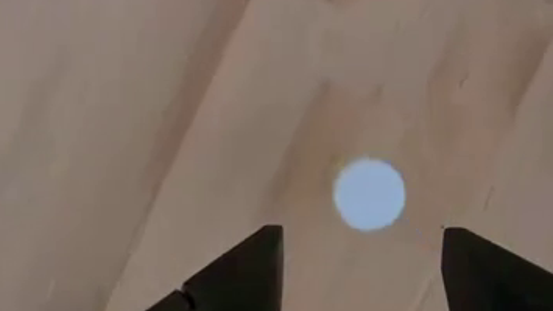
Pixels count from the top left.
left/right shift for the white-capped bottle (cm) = 0.7 right
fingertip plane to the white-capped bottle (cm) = 7.2
